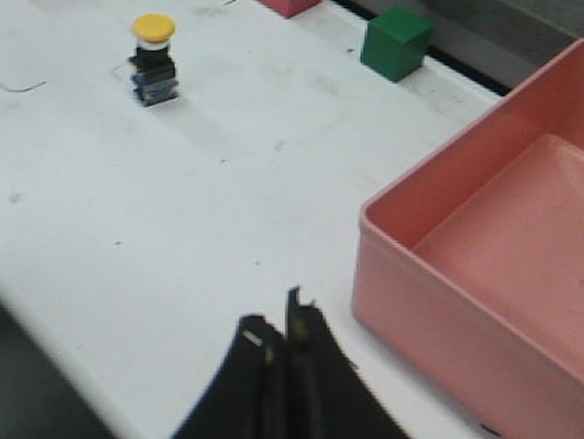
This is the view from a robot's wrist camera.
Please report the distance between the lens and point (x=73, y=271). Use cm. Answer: That's 49.9 cm.
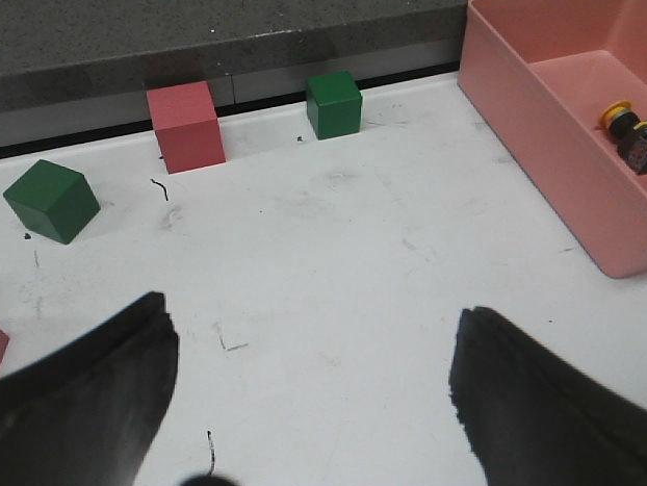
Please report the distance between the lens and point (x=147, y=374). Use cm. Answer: That's 9.8 cm.
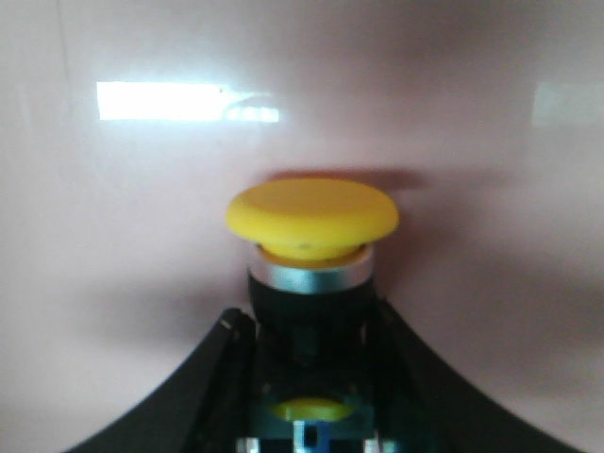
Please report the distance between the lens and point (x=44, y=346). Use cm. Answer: That's 13.9 cm.
